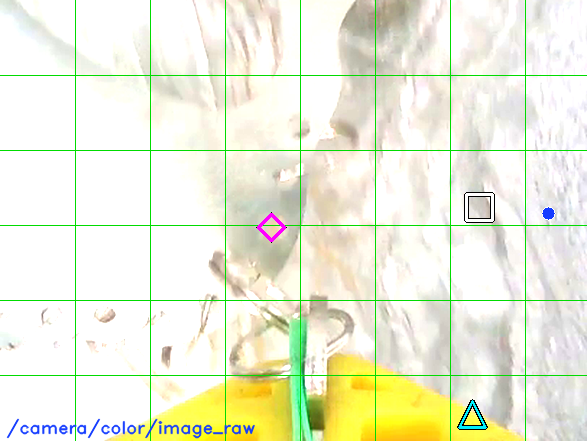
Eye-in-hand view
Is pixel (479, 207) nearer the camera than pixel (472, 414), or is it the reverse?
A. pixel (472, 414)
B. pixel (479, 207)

A. pixel (472, 414)

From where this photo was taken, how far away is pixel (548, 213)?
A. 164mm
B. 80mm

A. 164mm

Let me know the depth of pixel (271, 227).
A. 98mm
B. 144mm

B. 144mm

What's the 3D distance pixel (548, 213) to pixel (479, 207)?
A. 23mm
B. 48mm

A. 23mm

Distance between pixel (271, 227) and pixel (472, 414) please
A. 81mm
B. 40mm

A. 81mm

